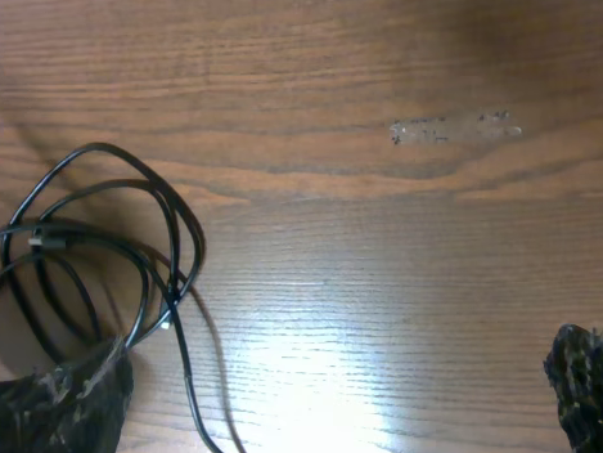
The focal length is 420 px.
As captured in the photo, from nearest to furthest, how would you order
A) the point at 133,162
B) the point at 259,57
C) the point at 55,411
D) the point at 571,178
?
the point at 55,411 < the point at 571,178 < the point at 259,57 < the point at 133,162

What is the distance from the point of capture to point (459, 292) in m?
0.27

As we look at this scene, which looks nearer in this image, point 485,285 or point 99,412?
point 99,412

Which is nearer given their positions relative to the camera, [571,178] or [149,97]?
[571,178]

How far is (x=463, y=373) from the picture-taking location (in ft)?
0.88

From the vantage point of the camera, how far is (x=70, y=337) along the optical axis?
13.19 inches

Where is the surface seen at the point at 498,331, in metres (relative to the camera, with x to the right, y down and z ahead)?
(0.128, 0.068, 0.263)

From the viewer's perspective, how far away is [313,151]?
28.3 cm

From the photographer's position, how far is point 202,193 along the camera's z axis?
30.3 cm

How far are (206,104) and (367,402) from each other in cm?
23.5

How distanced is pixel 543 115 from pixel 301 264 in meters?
0.18

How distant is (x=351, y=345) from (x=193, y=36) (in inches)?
9.53

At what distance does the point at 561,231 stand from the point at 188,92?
0.875 feet

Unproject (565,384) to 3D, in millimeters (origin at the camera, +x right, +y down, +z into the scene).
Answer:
(56, 33, 84)

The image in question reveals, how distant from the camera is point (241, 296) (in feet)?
0.99

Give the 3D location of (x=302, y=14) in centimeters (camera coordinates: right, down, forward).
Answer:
(0.1, -14.2, 27.9)

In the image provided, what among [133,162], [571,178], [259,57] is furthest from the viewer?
[133,162]

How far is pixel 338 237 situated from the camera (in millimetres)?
282

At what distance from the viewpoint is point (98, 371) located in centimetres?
8.6

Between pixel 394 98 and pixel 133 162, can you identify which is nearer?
pixel 394 98

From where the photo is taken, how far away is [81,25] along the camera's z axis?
12.44 inches

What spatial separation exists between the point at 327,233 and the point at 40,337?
0.799ft

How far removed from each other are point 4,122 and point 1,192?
54 millimetres
